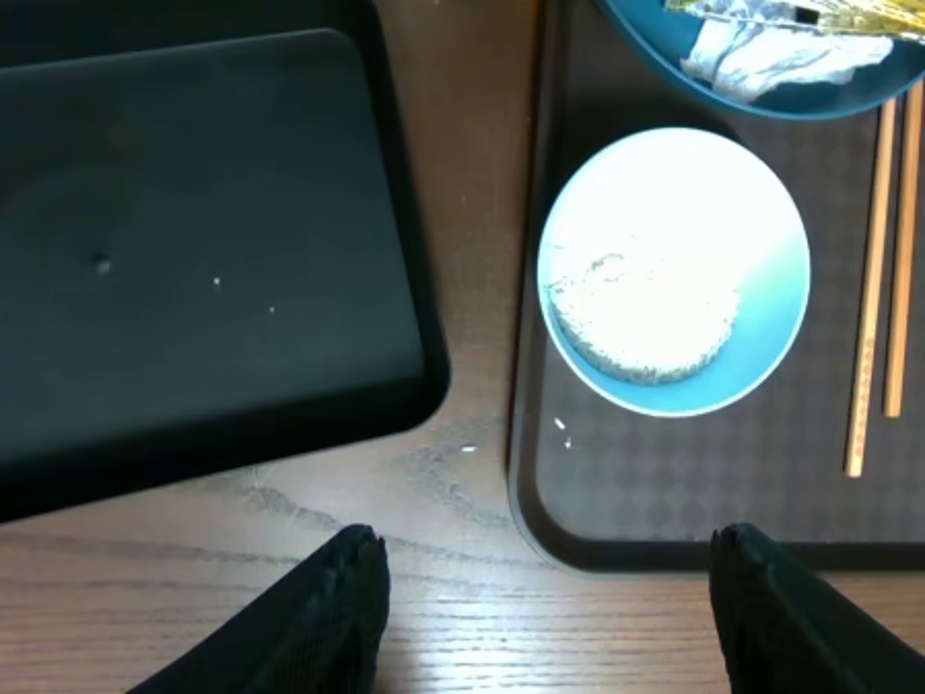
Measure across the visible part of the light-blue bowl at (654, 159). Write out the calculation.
Actual size ≈ 11.8 cm
Opposite edges: (575, 370), (772, 174)
Apparent size = √((772 − 575)² + (370 − 174)²) = 278 px
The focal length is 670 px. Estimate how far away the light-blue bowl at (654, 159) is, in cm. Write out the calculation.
Depth = focal length × actual size / apparent size = 670 × 11.8 / 278 = 28.4 cm
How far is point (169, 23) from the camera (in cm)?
26.4
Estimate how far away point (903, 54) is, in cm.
29.7
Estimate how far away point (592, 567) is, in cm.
31.6
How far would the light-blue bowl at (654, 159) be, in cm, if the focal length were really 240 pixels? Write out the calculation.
Depth = focal length × actual size / apparent size = 240 × 11.8 / 278 = 10.2 cm
